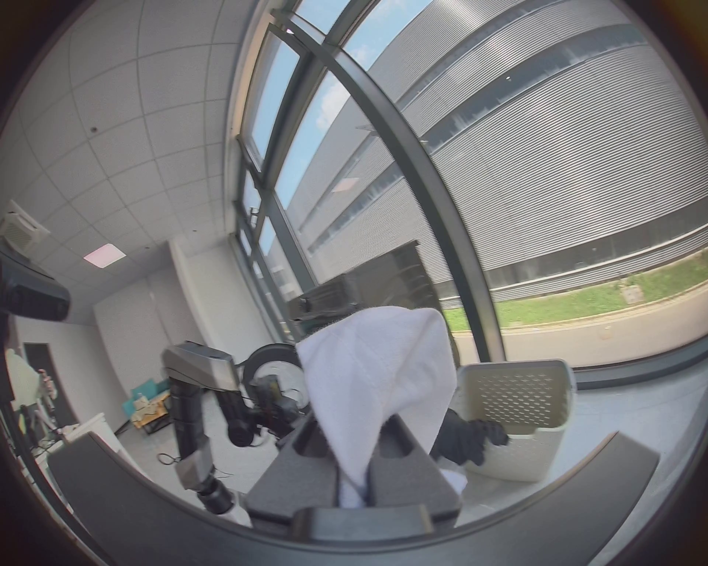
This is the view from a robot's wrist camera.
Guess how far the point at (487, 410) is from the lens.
56.6 cm
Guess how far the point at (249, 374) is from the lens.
88.1 cm
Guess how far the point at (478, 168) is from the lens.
54.3 cm
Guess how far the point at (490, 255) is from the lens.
63.6 cm
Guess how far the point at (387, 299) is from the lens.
56.3 cm
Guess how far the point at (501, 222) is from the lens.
56.2 cm
